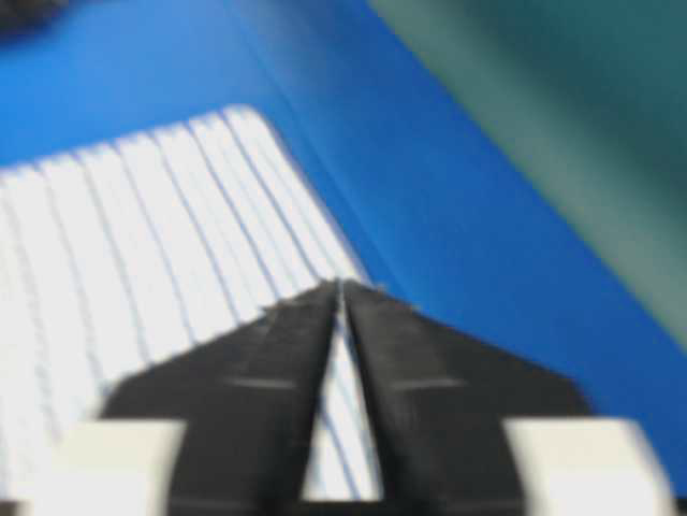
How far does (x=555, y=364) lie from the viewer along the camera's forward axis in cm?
37.7

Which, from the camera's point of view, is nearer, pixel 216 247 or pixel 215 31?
pixel 216 247

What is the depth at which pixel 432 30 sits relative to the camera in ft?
1.98

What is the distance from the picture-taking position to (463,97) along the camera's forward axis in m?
0.55

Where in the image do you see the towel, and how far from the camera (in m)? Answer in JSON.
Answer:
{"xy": [130, 248], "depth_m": 0.443}

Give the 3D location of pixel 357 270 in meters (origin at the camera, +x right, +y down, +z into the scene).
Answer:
(0.011, 0.001, 0.426)

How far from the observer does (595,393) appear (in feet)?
1.19

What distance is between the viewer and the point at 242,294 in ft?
1.36

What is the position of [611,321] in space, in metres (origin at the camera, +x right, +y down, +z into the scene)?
(0.154, 0.030, 0.394)

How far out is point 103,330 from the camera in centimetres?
40.0

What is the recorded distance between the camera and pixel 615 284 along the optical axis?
1.354ft

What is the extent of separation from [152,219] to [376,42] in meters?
0.27

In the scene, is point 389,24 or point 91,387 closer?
point 91,387

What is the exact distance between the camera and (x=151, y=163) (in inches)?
19.59

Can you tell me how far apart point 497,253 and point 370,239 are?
0.261 ft

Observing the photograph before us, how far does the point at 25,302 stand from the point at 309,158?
0.21m

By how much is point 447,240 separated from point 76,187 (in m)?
0.26
